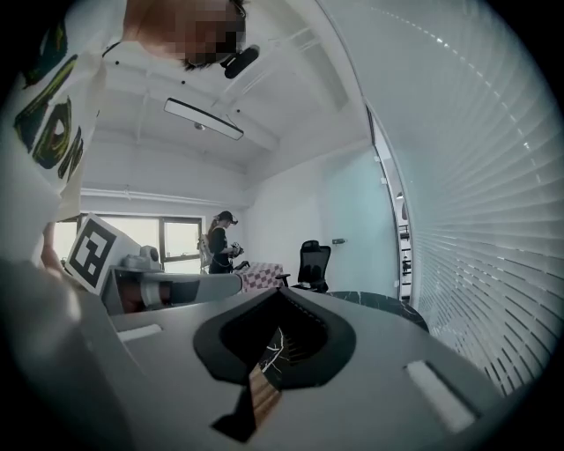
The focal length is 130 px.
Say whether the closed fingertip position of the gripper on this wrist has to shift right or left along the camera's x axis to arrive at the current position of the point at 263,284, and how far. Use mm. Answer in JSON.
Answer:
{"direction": "left", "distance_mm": 257}

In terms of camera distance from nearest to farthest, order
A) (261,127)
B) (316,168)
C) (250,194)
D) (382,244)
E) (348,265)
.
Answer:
(382,244), (348,265), (316,168), (261,127), (250,194)

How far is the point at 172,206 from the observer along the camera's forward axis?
237.3cm

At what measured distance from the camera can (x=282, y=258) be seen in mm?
2689

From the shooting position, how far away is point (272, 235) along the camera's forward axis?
289.2cm

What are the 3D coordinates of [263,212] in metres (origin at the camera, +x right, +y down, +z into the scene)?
(-0.445, -0.247, 3.117)

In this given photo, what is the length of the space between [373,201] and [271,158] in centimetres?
246.3

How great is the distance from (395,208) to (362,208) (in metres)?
0.466

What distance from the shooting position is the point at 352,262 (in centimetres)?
182.7

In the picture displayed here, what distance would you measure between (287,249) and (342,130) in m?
2.491

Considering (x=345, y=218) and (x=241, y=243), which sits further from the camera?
(x=241, y=243)

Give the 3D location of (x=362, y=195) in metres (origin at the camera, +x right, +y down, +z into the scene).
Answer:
(1.196, -0.420, 1.792)

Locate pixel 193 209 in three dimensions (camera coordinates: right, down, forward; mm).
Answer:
(-2082, -325, 2751)

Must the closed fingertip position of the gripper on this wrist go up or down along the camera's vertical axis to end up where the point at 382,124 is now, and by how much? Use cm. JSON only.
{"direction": "up", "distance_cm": 86.1}

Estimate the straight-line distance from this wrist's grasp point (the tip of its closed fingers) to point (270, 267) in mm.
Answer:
1840

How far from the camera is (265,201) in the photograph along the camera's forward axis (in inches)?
122.27

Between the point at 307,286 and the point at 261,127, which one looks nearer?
the point at 307,286

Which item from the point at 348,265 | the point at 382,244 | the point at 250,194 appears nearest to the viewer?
the point at 382,244

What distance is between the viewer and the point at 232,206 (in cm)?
325.2

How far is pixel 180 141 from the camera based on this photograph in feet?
7.374

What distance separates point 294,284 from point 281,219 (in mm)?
1326

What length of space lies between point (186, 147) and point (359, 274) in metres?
4.347

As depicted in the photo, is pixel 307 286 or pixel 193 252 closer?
pixel 307 286

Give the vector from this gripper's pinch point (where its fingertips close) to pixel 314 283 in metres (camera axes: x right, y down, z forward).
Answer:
(0.353, 0.609, 1.259)

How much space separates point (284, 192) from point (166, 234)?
2757 mm

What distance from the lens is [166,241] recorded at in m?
2.320

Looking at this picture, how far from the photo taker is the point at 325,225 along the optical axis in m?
2.139
